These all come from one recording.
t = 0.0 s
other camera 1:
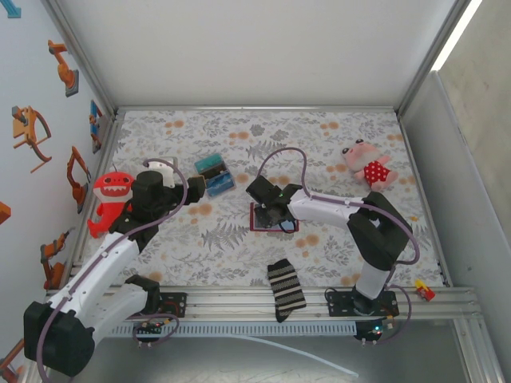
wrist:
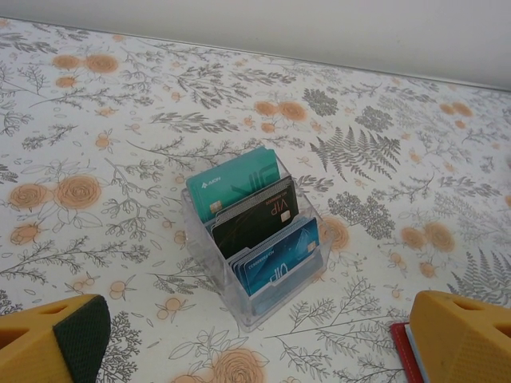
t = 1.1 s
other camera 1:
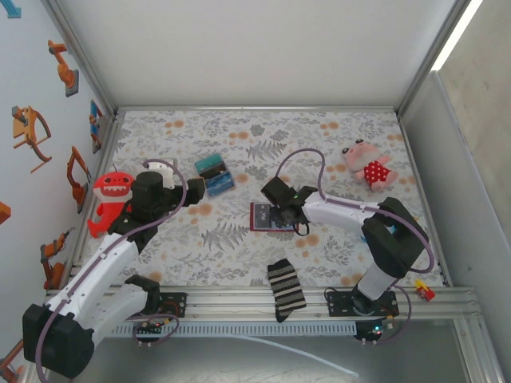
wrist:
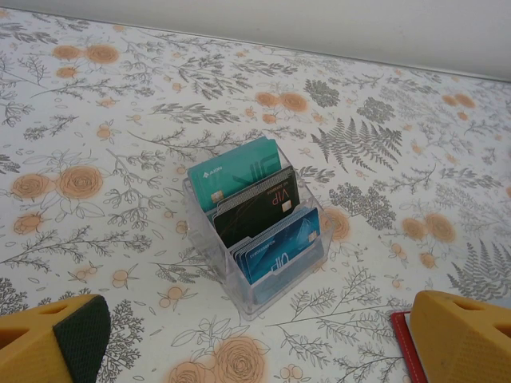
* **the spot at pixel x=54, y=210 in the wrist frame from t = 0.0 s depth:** 28.5 centimeters
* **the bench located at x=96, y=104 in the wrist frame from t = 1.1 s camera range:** 36.0 centimeters
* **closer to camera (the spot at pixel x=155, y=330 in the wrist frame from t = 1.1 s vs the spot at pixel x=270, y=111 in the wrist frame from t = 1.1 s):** The spot at pixel x=155, y=330 in the wrist frame from t = 1.1 s
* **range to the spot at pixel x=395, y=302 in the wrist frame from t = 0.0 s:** 31.7 centimeters
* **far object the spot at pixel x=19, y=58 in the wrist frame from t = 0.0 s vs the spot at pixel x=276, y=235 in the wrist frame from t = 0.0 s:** The spot at pixel x=19, y=58 in the wrist frame from t = 0.0 s
